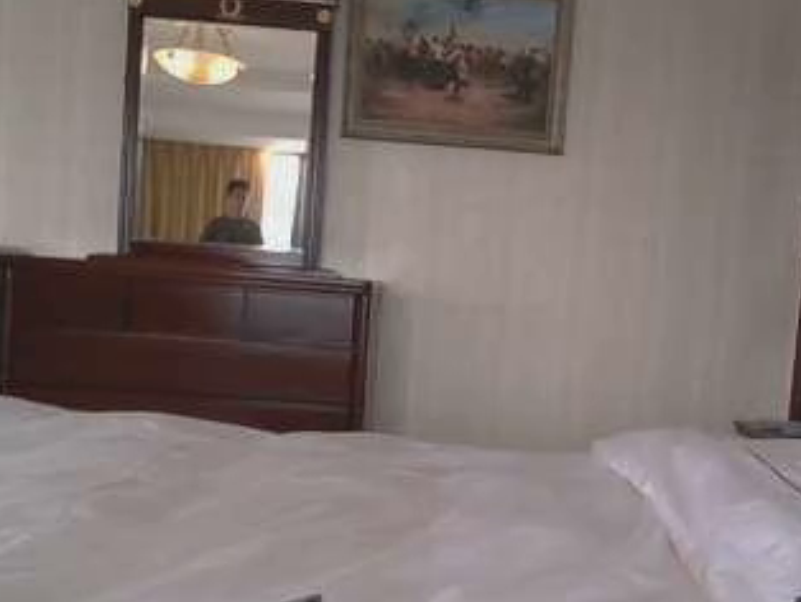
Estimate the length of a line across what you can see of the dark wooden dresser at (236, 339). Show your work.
Real size ≈ 115.2 cm
Opposite edges: (2, 313), (367, 355)
Apparent size = √((367 - 2)² + (355 - 313)²) = 367 px
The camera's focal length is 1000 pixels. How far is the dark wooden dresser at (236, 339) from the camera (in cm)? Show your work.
Distance from the camera = focal length × real size / apparent size = 1000 × 115.2 / 367 = 313.9 cm
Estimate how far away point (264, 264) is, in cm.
359.8
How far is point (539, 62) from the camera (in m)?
3.624
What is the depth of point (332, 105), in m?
3.587
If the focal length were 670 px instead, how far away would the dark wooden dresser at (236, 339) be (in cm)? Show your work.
Distance from the camera = focal length × real size / apparent size = 670 × 115.2 / 367 = 210.3 cm
